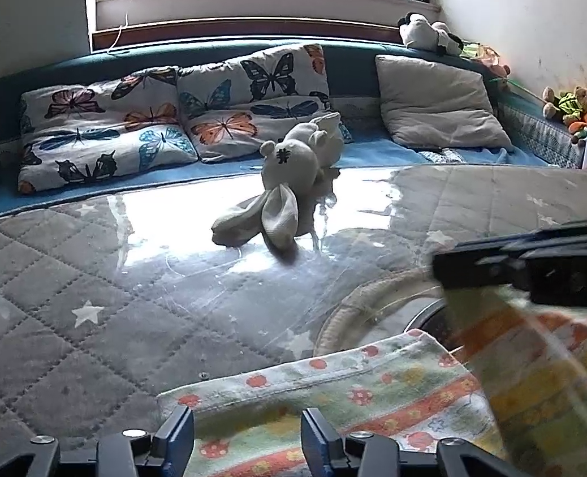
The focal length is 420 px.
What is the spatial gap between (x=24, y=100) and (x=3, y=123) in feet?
0.41

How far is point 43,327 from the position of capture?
0.746ft

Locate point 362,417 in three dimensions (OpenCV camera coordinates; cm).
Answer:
(3.5, 8.5, 18.9)

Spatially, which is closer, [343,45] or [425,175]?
[425,175]

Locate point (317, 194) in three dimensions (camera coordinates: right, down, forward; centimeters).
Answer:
(2.3, -4.3, 40.3)

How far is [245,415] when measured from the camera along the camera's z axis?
18.2cm

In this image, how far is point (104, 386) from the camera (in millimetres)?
195

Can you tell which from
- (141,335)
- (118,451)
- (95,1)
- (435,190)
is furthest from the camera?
(95,1)

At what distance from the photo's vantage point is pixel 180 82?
1.42 meters

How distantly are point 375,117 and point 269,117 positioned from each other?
0.54 metres

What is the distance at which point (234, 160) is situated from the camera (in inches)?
52.77

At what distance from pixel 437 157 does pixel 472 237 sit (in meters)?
1.27

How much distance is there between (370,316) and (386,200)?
17.4 centimetres

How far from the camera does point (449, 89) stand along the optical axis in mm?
1738

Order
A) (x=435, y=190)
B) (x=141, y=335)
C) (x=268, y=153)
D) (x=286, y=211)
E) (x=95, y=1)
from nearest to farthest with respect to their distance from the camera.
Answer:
(x=141, y=335) < (x=286, y=211) < (x=268, y=153) < (x=435, y=190) < (x=95, y=1)

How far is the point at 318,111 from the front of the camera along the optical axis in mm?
1583

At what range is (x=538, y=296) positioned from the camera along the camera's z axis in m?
0.13

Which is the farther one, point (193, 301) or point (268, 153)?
point (268, 153)

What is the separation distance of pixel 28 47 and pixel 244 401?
5.693 feet

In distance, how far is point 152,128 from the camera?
1.36m

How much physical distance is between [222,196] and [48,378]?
23.4 cm

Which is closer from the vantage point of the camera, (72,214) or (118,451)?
(118,451)

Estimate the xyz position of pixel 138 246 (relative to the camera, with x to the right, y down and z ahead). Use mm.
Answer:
(-119, 4, 309)
